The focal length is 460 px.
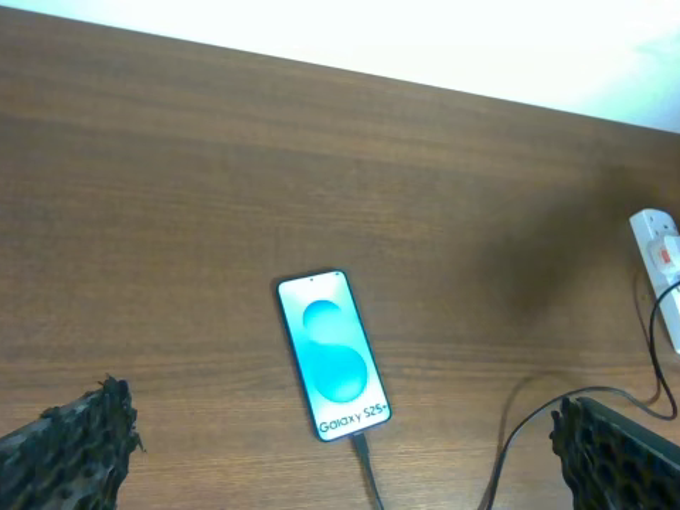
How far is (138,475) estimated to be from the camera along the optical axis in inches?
14.54

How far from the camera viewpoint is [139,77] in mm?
529

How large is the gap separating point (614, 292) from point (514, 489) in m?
0.302

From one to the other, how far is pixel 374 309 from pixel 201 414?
19.7 centimetres

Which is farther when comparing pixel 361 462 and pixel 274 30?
pixel 274 30

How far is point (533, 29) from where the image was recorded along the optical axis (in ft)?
1.908

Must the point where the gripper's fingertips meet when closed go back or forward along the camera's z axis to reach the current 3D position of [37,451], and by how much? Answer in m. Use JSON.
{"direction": "back", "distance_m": 0.023}

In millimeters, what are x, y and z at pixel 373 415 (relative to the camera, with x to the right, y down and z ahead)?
(32, 153, 435)

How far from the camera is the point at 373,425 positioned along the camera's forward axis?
0.433 metres

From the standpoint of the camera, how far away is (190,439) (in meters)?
0.390

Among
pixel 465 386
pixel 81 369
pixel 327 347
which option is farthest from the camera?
pixel 465 386

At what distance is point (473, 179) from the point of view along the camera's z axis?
610 mm

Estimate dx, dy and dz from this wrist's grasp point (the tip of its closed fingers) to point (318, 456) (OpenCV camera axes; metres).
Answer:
(-0.021, 0.147, 0.317)

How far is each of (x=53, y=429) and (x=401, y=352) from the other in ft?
1.382

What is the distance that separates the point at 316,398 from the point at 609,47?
60.4 centimetres

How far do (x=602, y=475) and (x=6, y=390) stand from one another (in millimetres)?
431

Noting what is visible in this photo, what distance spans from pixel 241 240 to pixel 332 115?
0.214 metres

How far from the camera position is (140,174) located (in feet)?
1.573

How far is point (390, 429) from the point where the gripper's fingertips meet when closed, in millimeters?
373

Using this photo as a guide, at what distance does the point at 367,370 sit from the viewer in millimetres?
452

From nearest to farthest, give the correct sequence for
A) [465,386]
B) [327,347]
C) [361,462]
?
[361,462]
[327,347]
[465,386]

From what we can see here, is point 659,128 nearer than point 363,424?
No

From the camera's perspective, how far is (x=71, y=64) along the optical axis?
1.676 feet

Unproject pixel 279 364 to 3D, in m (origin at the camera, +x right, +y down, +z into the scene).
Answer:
(-0.056, 0.104, 0.437)

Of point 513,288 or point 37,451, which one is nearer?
point 37,451

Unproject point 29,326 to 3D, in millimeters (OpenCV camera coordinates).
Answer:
(-262, 60, 393)

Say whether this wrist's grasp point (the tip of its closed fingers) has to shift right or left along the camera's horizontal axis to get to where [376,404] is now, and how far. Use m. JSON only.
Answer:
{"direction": "right", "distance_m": 0.033}
